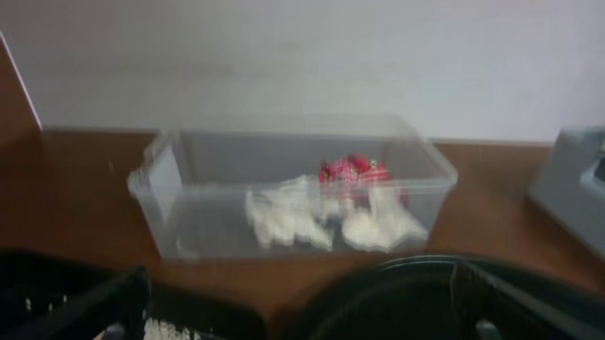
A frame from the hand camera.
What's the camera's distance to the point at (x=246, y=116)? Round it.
about 23in
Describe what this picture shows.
A blurry view of a clear plastic bin holding some white and red items on a brown surface in front of a pale wall, with dark shapes in the foreground and a grey object at the right edge.
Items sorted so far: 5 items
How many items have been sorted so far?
So far, 5 items have been sorted.
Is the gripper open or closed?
It looks open.
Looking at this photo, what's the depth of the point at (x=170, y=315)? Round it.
about 10in
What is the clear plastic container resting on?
The clear plastic container is resting on a brown surface.
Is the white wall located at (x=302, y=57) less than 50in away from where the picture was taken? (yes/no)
yes
